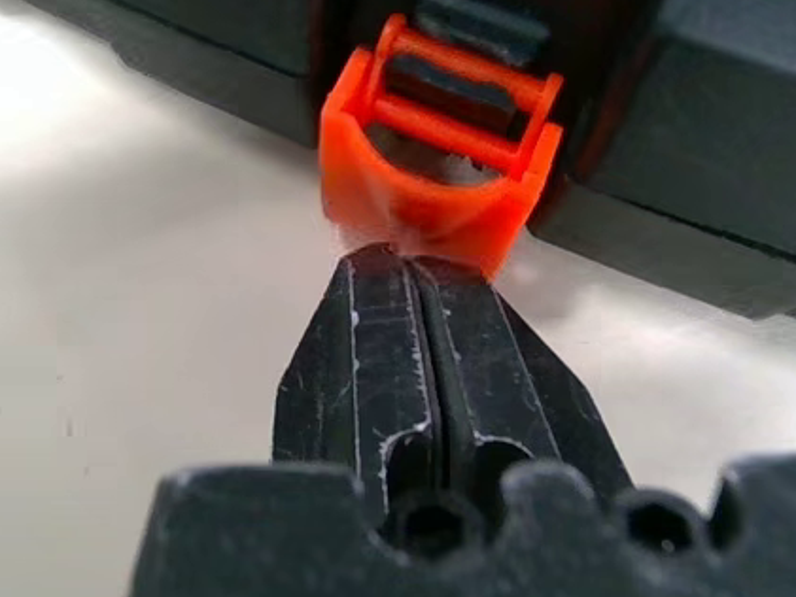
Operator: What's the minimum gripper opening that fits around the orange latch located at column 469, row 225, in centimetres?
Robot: 2.6cm
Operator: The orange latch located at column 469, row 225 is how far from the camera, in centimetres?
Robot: 8.5cm
